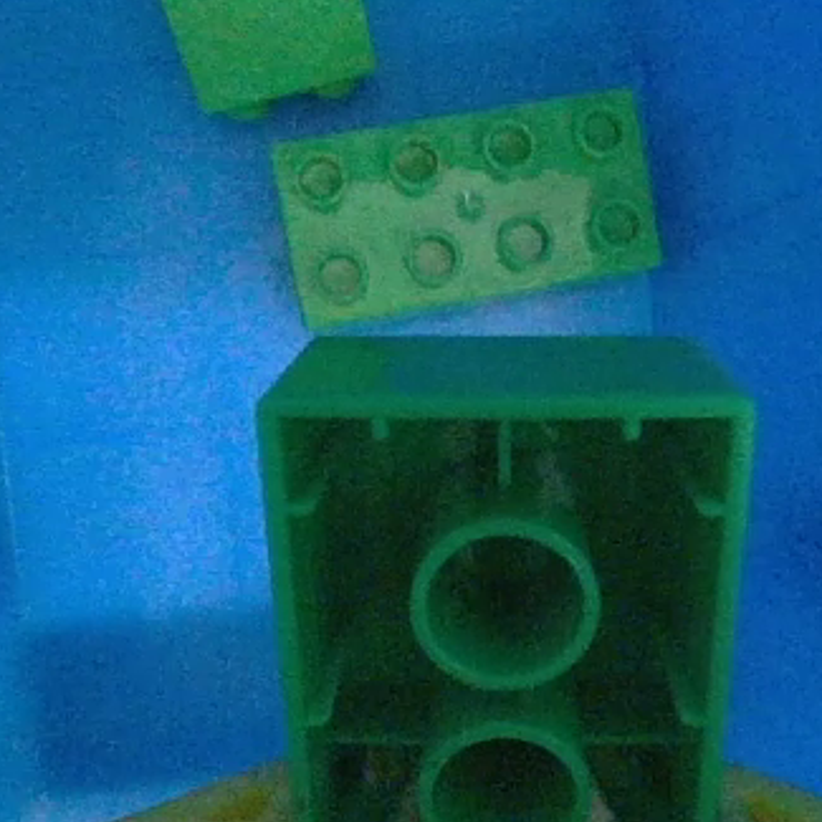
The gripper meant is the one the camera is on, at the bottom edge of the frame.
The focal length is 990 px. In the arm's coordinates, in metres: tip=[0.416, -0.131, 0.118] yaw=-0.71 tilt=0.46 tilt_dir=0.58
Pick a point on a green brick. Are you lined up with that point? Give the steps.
Green brick: pixel (504, 689)
Spot straight below the gripper: (503, 818)
Gap right in the image ≈ -0.002 m
Gap up in the image ≈ 0.018 m
Image right, in the arm's axes = (cos(yaw), sin(yaw)) = (cos(-0.71), sin(-0.71)) = (0.758, -0.652)
Image up, in the arm's axes = (-sin(yaw), cos(yaw)) = (0.652, 0.758)
Move = gap right × image right + gap up × image up = -0.002 × (0.758, -0.652) + 0.018 × (0.652, 0.758) = (0.010, 0.015) m
New position = tip + move = (0.416, -0.131) + (0.010, 0.015) = (0.426, -0.116) m
Distance to move = √(0.010² + 0.015²) = 0.018 m
Lined up (within 0.02 m)? 0.018 < 0.02, so yes
